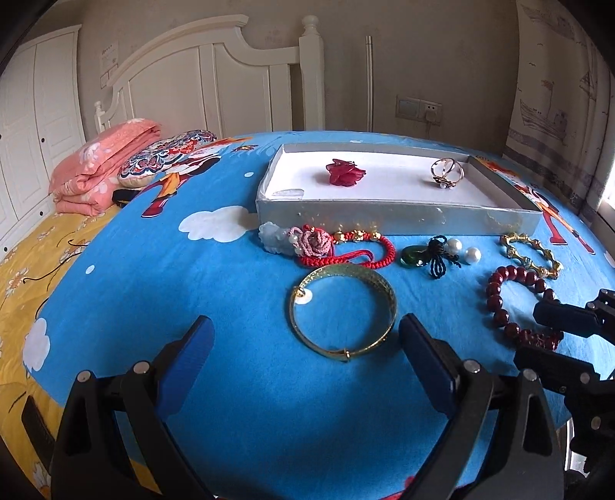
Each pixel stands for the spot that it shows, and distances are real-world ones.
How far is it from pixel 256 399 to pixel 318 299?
0.068 m

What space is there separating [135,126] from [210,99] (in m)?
0.399

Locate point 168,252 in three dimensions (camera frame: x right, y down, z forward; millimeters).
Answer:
(-119, -1, 179)

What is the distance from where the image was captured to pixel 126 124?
29.26 inches

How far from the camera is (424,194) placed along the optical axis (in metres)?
0.238

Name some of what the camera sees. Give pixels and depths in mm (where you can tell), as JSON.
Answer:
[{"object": "patterned cushion", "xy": [165, 158], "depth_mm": 561}, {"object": "red bead bracelet", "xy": [515, 304]}, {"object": "gold link bracelet", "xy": [531, 256]}, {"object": "red flower clip", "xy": [344, 173], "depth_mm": 239}, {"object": "gold ring", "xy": [446, 173]}, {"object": "gold bangle", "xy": [342, 312]}]

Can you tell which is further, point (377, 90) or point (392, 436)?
point (377, 90)

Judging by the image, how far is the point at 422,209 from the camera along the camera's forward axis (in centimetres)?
16.3

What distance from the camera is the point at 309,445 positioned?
0.075m

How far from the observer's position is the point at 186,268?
16.3cm

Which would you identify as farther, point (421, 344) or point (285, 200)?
point (285, 200)

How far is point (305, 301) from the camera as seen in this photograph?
0.137 meters

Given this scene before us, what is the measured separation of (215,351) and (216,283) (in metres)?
0.051

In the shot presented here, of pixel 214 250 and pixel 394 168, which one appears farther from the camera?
pixel 394 168

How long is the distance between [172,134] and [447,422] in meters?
1.321

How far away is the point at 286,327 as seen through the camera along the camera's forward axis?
4.87 inches

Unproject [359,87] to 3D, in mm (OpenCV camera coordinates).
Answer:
(191, -600, 693)

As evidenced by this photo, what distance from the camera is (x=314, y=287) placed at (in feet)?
0.479
